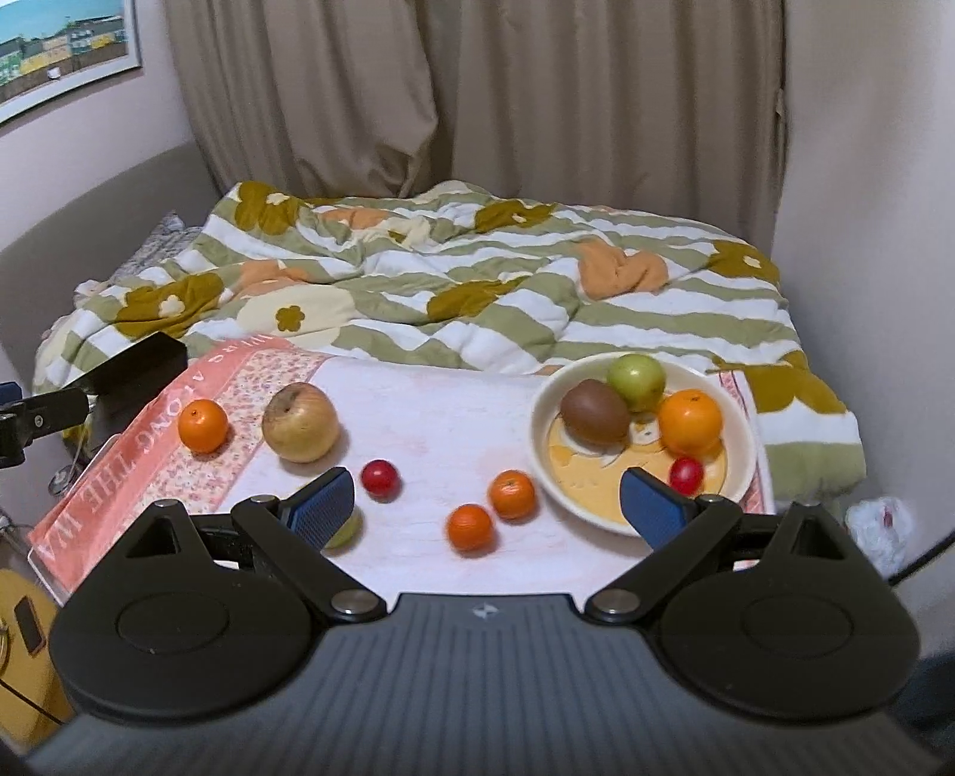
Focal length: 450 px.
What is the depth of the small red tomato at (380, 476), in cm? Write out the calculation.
Physical size ≈ 3.3 cm
Edge pixels: (380, 459), (380, 499)
Apparent size = 499 - 459 = 40 px
Distance from the camera = focal length · physical size / apparent size = 450 · 3.3 / 40 = 37.1 cm
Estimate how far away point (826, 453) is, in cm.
44.6
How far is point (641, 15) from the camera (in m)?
0.927
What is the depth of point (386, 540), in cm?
32.4
